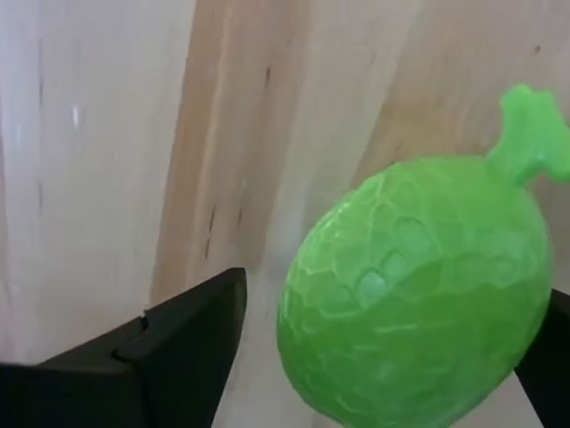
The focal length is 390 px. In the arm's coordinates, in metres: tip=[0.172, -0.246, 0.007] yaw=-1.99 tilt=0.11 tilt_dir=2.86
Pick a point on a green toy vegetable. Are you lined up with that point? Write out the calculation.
Green toy vegetable: pixel (416, 301)
Spot straight below the gripper: (369, 284)
Gap right in the picture ≈ 0.004 m
Gap up in the picture ≈ 0.023 m, after correcting for the viewing angle (in raw pixels, the point is below the landing spot)
Picture right, in the arm's axes = (cos(yaw), sin(yaw)) = (cos(-1.99), sin(-1.99)) = (-0.407, -0.913)
Picture up, in the arm's axes = (-sin(yaw), cos(yaw)) = (0.913, -0.407)
Move = gap right × picture right + gap up × picture up = 0.004 × (-0.407, -0.913) + 0.023 × (0.913, -0.407) = (0.019, -0.013) m
Target = tip + move = (0.172, -0.246) + (0.019, -0.013) = (0.191, -0.259) m
Length of the move = √(0.019² + (-0.013)²) = 0.023 m
Lined up (within 0.02 m)? 0.023 ≥ 0.02, so no
